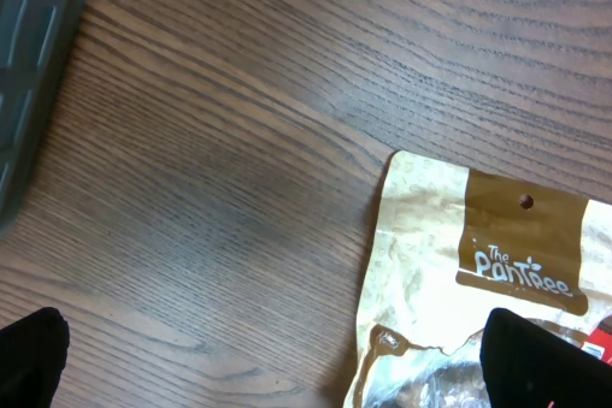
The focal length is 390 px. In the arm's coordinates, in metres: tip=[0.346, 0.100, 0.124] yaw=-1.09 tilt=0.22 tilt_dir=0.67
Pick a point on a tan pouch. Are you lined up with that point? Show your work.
Tan pouch: at (492, 241)
Where the gripper would land: (276, 196)
Error right in the picture ~ 0.114 m
Error up in the picture ~ -0.018 m
Picture right, in the arm's axes = (cos(yaw), sin(yaw)) = (cos(-1.09), sin(-1.09)) = (0.462, -0.887)
Picture up, in the arm's axes = (-sin(yaw), cos(yaw)) = (0.887, 0.462)
Move = error right * picture right + error up * picture up = 0.114 * (0.462, -0.887) + (-0.018) * (0.887, 0.462) = (0.037, -0.109) m
Target = tip + move = (0.346, 0.100) + (0.037, -0.109) = (0.383, -0.009) m
Length of the move = sqrt(0.037**2 + (-0.109)**2) = 0.115 m
Lined up (within 0.02 m)? 0.115 >= 0.02, so no
